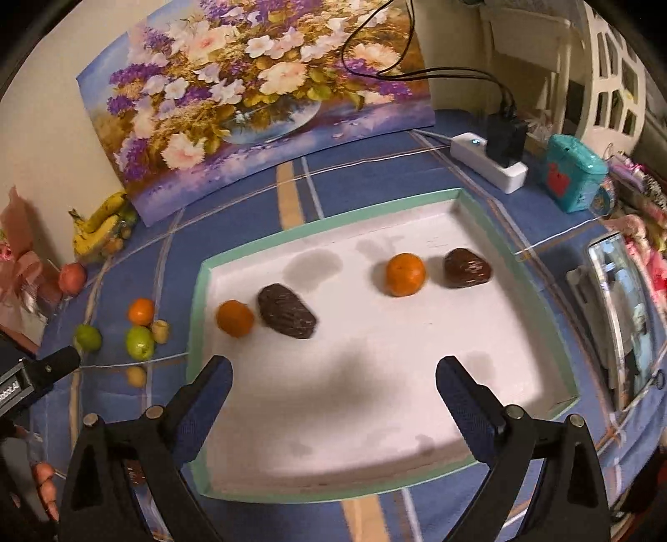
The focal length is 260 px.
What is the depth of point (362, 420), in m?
0.165
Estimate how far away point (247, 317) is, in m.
0.208
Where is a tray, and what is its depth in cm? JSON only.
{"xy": [341, 412], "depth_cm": 17.2}
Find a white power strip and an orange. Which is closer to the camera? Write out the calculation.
White power strip: at (469, 147), depth ~ 27.8 cm
Orange: at (406, 272), depth ~ 19.2 cm
Depths: 19.2 < 27.8
Answer: orange
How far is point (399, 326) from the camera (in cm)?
19.9
